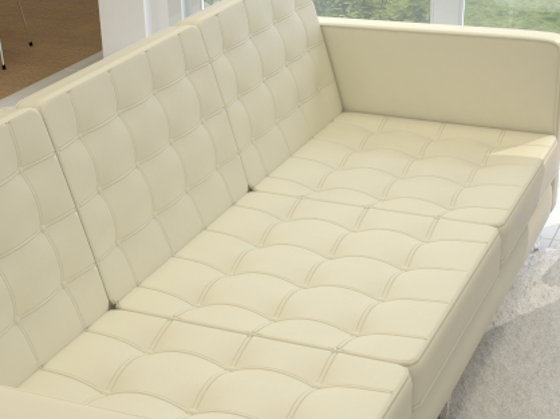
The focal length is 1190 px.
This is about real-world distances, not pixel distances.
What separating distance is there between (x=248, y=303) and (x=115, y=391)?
0.45m

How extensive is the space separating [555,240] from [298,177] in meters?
1.11

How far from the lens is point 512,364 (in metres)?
3.32

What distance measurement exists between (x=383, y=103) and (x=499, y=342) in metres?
0.97

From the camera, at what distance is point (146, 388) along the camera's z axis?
2396 mm

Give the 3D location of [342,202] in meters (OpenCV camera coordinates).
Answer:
(0.17, -0.02, 3.30)

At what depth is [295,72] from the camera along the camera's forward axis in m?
3.77

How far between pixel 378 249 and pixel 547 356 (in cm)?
69

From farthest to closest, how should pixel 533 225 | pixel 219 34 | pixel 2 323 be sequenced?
pixel 533 225 > pixel 219 34 > pixel 2 323

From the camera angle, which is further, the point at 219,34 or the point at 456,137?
the point at 456,137

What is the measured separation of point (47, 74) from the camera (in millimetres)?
6301

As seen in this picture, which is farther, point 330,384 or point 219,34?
point 219,34

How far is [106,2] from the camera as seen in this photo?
587 cm

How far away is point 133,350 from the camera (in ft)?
8.42

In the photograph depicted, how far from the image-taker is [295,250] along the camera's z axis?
301 centimetres

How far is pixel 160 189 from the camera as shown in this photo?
2.98m

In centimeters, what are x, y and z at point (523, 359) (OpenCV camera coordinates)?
(68, 42, 334)

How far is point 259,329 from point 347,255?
462 mm

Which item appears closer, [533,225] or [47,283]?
[47,283]

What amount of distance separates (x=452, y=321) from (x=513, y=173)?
91 centimetres

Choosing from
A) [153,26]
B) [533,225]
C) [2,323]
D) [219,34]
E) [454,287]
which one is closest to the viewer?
[2,323]

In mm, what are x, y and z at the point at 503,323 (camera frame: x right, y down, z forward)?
(666, 341, 3547)

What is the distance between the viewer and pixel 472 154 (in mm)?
3656
